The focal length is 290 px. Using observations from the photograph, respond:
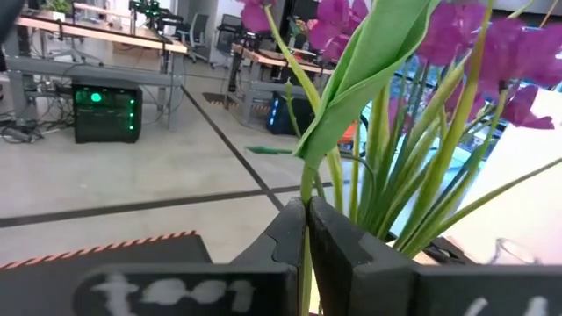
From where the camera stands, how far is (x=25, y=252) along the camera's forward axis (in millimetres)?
1372

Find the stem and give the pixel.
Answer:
(307, 180)

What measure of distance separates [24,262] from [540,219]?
1.83m

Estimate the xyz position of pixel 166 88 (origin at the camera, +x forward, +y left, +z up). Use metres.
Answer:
(3.007, 1.235, 0.771)

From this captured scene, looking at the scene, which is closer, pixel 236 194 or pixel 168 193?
pixel 168 193

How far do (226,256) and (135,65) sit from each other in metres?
2.11

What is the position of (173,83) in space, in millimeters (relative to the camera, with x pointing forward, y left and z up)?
(2810, 1084, 763)

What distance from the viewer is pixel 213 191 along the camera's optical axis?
2198 mm

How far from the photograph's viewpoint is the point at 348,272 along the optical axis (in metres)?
0.06

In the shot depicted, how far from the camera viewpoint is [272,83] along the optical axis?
136.73 inches

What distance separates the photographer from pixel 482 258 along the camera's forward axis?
0.41 m

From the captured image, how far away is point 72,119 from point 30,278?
5.236 ft

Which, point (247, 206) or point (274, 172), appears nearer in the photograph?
point (247, 206)

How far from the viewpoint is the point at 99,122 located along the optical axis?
2342 millimetres

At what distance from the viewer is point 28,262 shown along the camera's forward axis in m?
1.30

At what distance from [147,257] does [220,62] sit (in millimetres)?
4128

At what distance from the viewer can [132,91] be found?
238.5 cm
